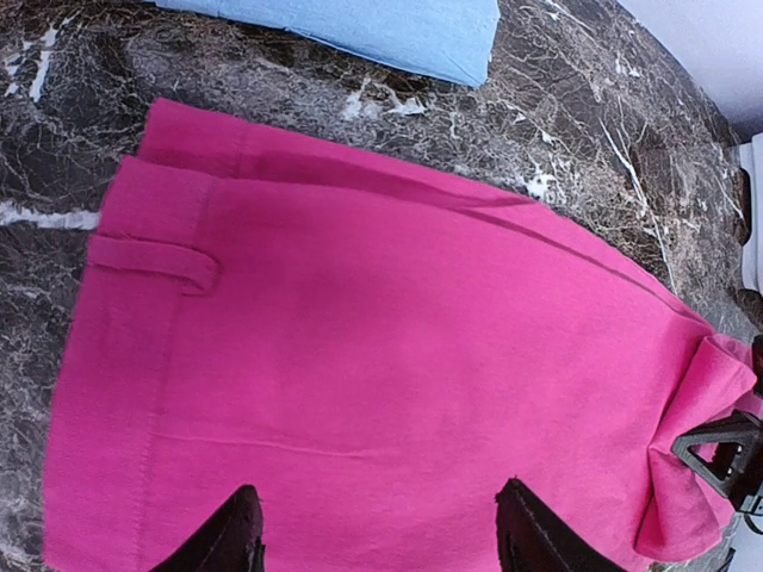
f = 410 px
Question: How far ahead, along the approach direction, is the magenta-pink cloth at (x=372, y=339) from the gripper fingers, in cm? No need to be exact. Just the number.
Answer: 8

